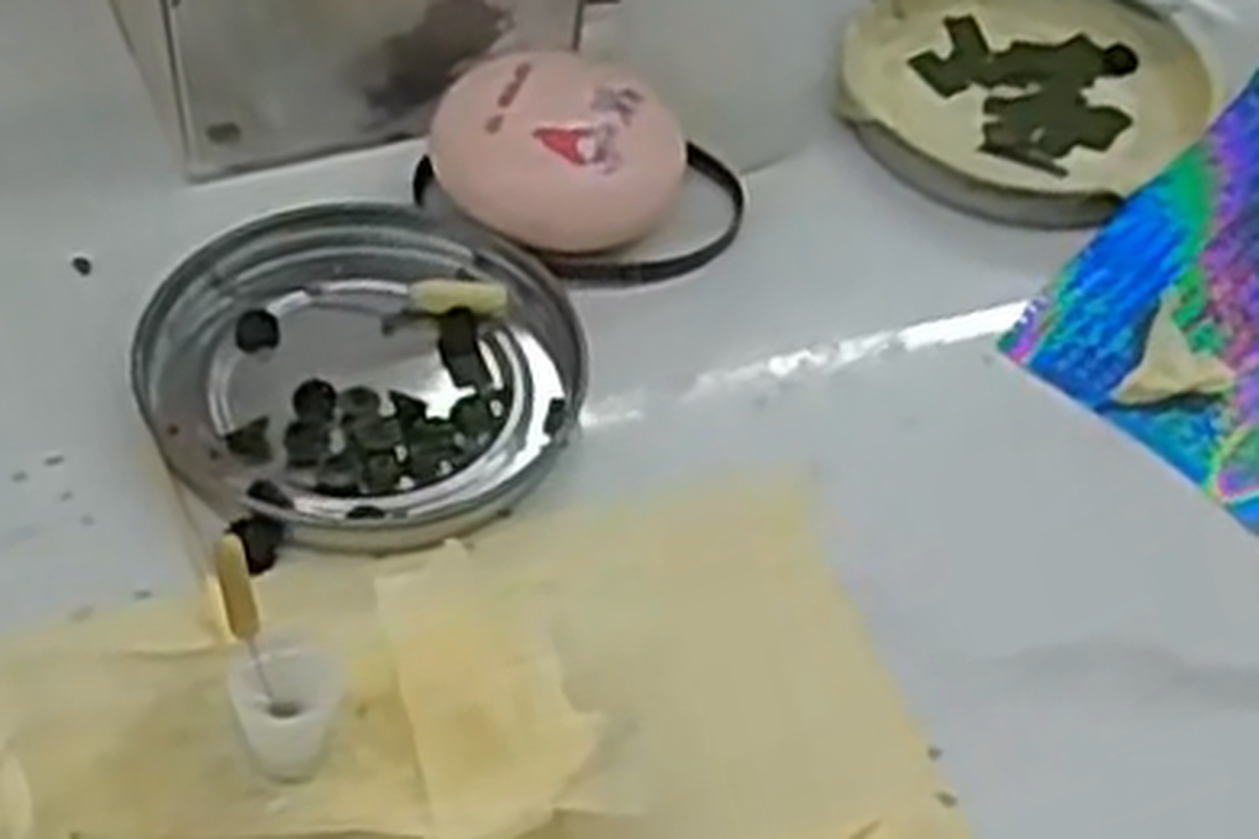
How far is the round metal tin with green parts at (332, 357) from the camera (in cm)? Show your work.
Edge pixels: (130, 377), (589, 377)
Real size ≈ 8.4 cm
Size in the image = 589 − 130 = 459 px
Focal length ≈ 1820 px
Distance = focal length × real size / size in the image = 1820 × 8.4 / 459 = 33.3 cm
